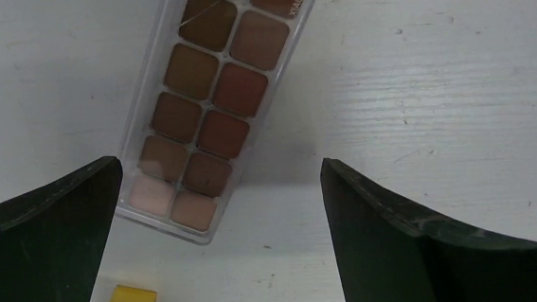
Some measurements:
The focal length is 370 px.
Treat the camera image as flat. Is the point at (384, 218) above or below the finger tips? below
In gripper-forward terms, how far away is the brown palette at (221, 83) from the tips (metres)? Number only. 0.028
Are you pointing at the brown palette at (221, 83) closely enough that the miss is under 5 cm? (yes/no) yes
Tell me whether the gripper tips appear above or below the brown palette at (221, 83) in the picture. below
